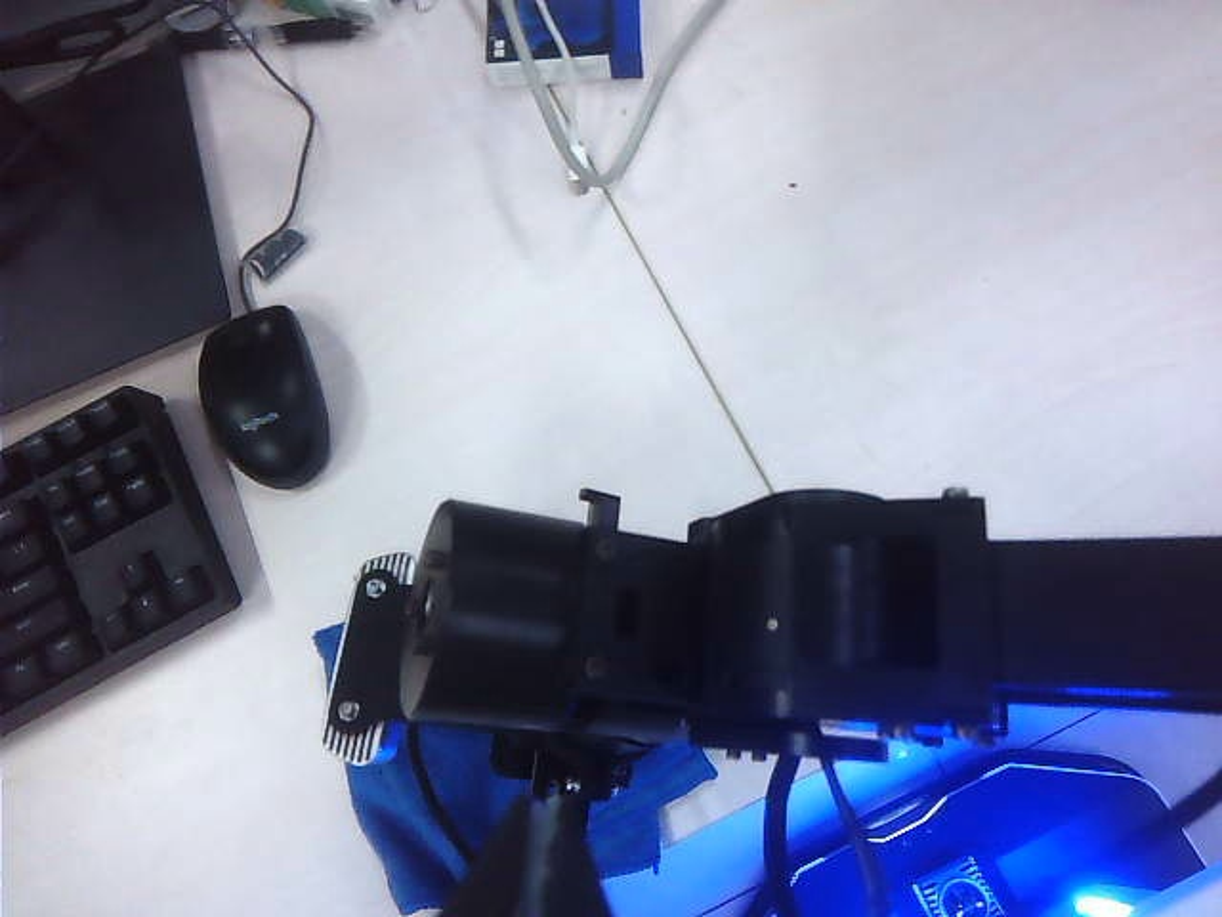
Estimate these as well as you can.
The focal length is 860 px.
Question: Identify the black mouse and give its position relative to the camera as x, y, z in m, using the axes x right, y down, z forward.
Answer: -0.198, -0.037, 0.471

